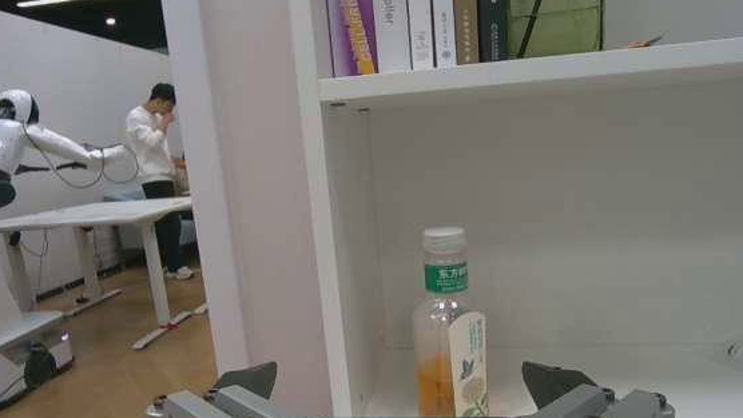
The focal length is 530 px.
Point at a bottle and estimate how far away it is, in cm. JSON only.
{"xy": [447, 330], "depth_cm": 48.3}
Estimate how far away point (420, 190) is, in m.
0.69
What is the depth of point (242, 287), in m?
0.77
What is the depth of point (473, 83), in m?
0.42
